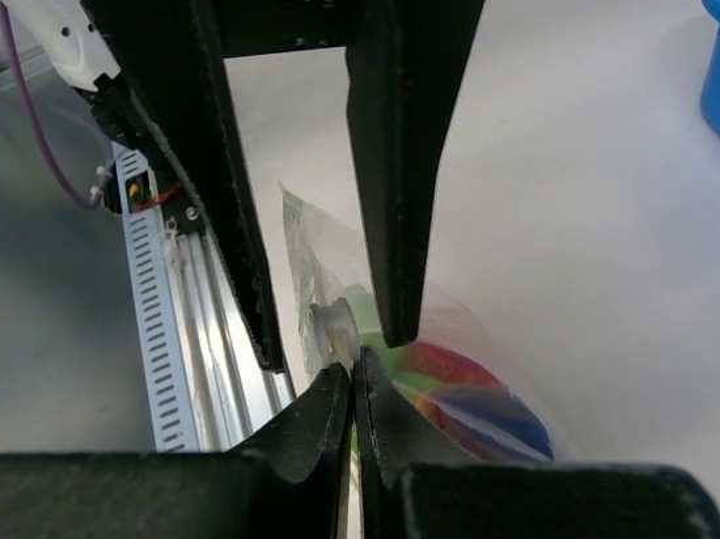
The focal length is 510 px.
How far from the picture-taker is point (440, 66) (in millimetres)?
88

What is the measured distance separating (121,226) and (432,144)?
54.2 cm

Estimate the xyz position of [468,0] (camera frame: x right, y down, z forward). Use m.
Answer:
(0.017, -0.043, 0.083)

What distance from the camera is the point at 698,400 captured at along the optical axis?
0.36m

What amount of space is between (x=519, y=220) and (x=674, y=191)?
0.432 ft

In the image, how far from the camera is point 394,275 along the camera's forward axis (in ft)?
0.35

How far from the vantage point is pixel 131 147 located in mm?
493

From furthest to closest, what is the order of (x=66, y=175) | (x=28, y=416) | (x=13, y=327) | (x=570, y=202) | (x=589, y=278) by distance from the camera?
(x=66, y=175)
(x=13, y=327)
(x=28, y=416)
(x=570, y=202)
(x=589, y=278)

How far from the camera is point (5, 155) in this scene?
658mm

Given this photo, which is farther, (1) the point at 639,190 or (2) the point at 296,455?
(1) the point at 639,190

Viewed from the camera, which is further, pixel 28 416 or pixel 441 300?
pixel 28 416

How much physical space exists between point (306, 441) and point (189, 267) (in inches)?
18.40

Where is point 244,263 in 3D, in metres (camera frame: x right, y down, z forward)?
(-0.022, -0.001, 0.098)

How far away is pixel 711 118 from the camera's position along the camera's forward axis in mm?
440

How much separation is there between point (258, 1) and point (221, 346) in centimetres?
39.3

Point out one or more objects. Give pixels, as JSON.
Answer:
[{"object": "white slider", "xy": [331, 330]}]

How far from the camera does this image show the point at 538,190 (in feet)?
1.52

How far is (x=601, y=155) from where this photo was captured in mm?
464
